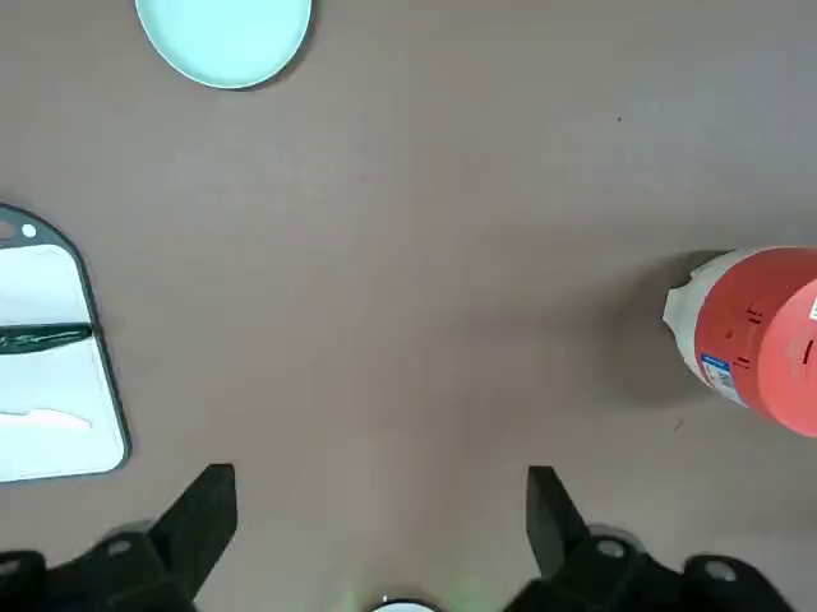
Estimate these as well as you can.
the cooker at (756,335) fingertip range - 439 mm
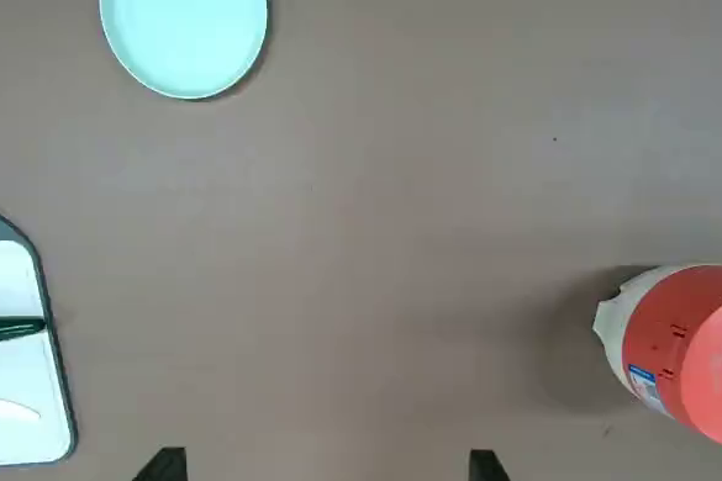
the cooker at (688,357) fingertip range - 434 mm
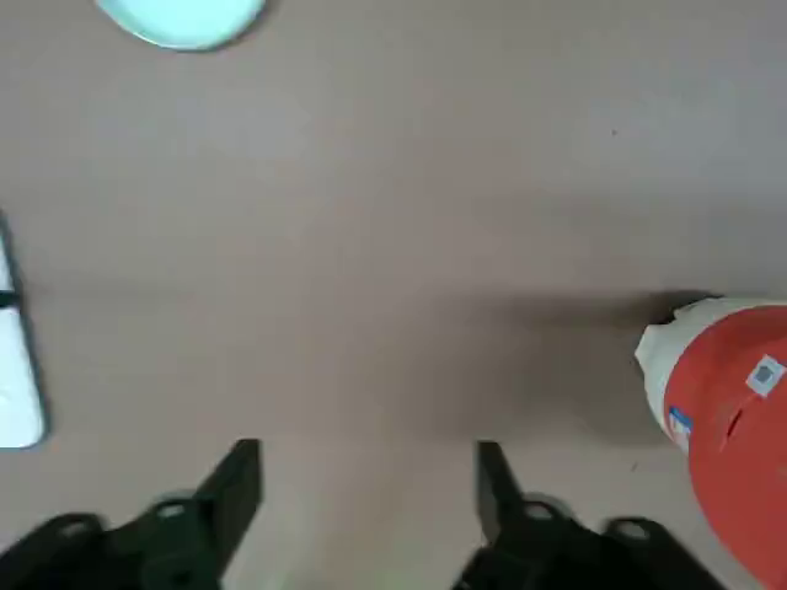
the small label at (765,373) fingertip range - 356 mm
